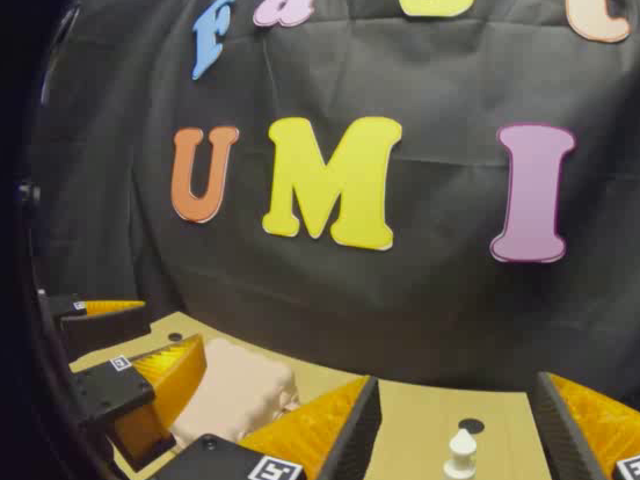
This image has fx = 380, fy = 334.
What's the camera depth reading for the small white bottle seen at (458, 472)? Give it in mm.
373 millimeters
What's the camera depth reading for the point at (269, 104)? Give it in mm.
955 millimeters
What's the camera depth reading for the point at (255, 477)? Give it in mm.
75 millimeters
